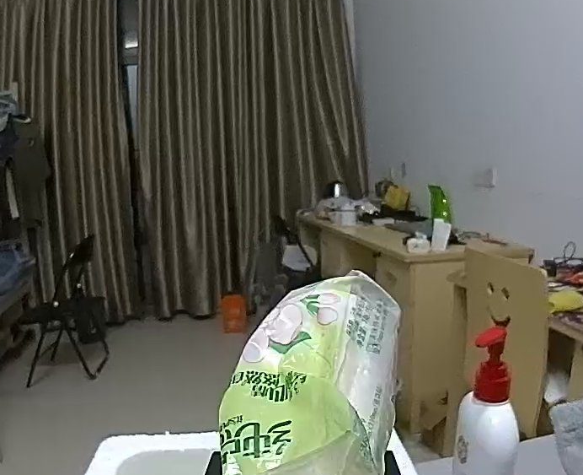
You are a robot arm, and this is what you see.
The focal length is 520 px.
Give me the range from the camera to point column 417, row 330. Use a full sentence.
The range from the camera to point column 417, row 330 is 185.9 centimetres.

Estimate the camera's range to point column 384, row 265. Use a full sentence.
Point column 384, row 265 has a depth from the camera of 209.9 centimetres.

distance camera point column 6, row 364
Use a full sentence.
The range from the camera to point column 6, row 364 is 287.9 centimetres.

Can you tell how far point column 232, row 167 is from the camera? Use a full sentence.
The range from the camera to point column 232, row 167 is 377.6 centimetres.

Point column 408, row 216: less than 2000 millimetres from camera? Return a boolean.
False

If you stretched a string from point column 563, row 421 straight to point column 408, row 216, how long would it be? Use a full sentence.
distance from point column 563, row 421 to point column 408, row 216 is roughly 287.0 centimetres

